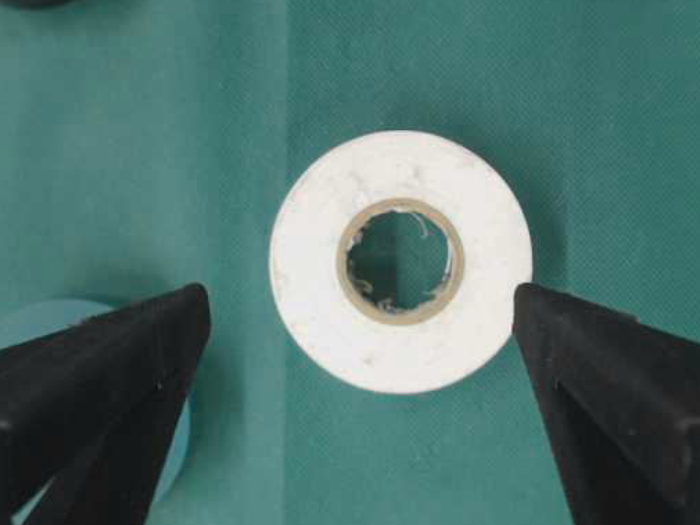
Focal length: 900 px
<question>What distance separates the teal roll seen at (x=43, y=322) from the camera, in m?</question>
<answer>0.265 m from the camera.</answer>
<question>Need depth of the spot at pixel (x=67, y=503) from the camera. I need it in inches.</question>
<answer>The depth is 4.8 in.</answer>
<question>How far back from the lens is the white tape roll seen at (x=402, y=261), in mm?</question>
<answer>The white tape roll seen at (x=402, y=261) sits about 274 mm away.</answer>
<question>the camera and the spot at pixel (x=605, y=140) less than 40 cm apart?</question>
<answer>Yes</answer>
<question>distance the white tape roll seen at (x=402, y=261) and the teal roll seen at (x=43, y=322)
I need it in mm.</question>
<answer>Around 107 mm.</answer>
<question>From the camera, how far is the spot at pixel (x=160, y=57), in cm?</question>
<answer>Looks like 27.3 cm.</answer>
